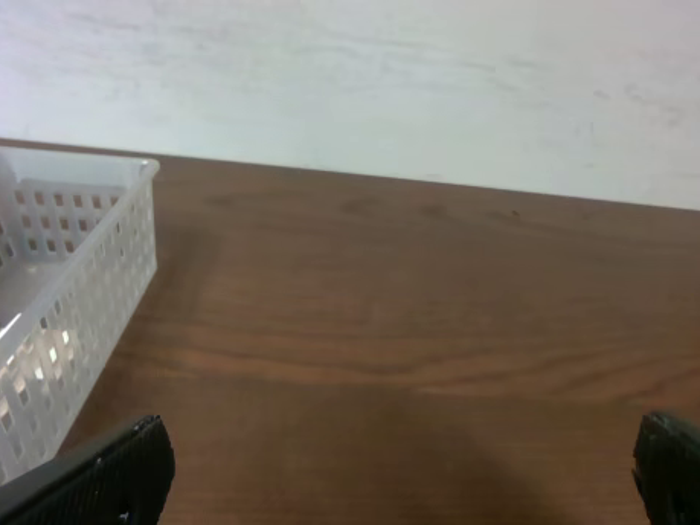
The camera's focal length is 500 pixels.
- I need the distance from the fingertips to the white basket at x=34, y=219. I need it in inches.
- approximately 15.5 inches
